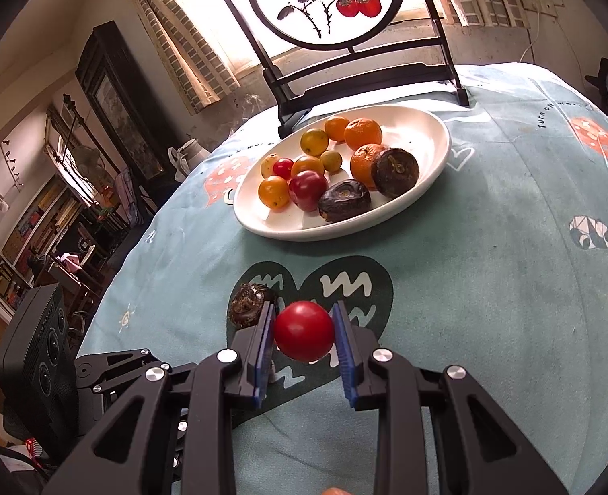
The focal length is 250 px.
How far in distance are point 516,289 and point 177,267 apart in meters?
0.359

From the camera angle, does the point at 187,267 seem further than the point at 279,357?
Yes

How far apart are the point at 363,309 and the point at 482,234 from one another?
0.105 metres

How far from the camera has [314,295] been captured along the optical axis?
0.186 m

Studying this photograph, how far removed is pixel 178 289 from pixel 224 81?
3.660ft

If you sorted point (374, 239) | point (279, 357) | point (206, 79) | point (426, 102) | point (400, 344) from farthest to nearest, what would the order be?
point (206, 79), point (426, 102), point (374, 239), point (279, 357), point (400, 344)

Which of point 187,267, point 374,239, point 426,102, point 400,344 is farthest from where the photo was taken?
point 426,102

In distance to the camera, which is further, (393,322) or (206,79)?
(206,79)

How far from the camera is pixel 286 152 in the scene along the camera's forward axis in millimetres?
348

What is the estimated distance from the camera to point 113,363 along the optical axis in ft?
0.451

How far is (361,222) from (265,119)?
1.876 ft

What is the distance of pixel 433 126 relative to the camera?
0.723 ft

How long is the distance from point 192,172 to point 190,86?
27.45 inches

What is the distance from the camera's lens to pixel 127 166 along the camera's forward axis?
151.1cm

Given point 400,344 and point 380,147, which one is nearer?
point 400,344

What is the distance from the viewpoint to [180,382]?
0.071 metres

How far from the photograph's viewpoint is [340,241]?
21.0cm

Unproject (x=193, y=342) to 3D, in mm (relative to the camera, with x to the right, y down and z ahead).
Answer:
(-106, 91, 208)

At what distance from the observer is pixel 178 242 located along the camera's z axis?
0.342 metres

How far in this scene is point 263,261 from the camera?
237mm

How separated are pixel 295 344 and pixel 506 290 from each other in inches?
5.20

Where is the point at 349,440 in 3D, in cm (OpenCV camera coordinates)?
(2.6, 11.0, 10.8)

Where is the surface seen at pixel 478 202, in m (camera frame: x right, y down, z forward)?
(0.144, -0.037, 0.166)
